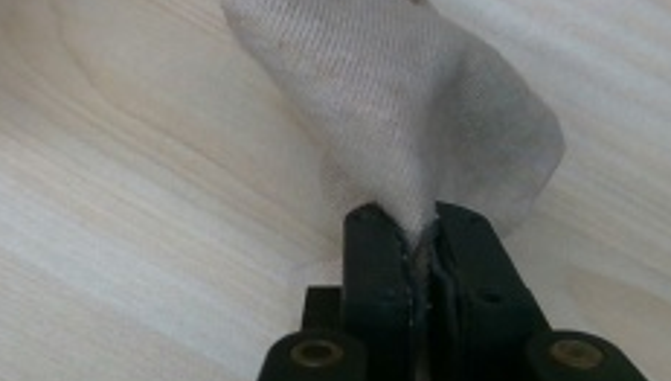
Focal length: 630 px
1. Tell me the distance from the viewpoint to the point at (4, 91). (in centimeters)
17.2cm
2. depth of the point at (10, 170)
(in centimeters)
17.2cm
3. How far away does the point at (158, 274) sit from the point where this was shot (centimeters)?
17.1cm
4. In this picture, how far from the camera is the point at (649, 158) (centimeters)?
16.5cm
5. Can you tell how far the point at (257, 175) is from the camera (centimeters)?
16.9cm
